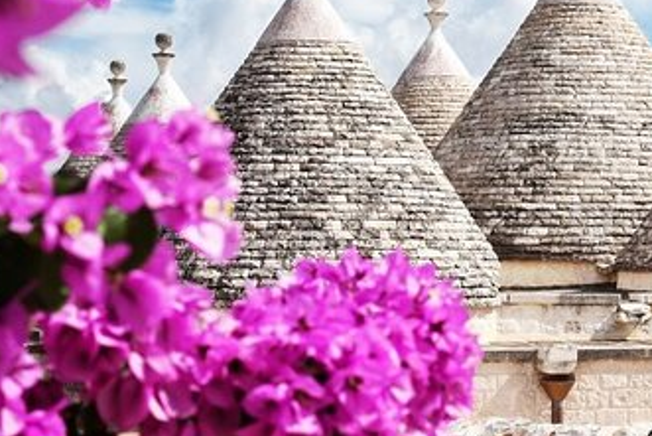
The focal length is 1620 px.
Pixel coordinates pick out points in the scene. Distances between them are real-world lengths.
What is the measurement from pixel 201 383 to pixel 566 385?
15.2 m

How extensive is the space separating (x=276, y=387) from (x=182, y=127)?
393 mm

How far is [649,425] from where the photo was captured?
9735 millimetres

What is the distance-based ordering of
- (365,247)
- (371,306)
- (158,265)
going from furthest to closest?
(365,247) → (371,306) → (158,265)

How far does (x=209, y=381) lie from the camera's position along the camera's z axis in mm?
2185

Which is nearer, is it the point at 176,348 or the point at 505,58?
the point at 176,348

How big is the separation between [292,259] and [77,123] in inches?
570

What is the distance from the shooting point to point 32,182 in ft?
6.23

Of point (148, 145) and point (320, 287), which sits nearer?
point (148, 145)

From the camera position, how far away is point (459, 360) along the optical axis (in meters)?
2.32

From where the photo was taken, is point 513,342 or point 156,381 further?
point 513,342

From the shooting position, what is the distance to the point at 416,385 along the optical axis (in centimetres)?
229

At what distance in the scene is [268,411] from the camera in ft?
7.06

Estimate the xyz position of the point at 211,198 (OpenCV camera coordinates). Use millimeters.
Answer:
(-139, -24, 1966)

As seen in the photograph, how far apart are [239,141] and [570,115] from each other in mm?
5152

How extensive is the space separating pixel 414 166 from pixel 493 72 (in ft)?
16.8

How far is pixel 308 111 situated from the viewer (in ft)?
59.0

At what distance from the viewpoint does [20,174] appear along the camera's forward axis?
74.9 inches

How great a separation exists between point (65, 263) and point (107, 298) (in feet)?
0.37

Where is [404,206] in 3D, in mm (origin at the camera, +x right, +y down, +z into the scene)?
(847, -127, 17350)

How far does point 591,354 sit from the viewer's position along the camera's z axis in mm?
17332

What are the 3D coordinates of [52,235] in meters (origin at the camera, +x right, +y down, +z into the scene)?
(-0.31, 0.02, 1.85)

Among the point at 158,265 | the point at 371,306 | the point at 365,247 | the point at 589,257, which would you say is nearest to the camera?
the point at 158,265
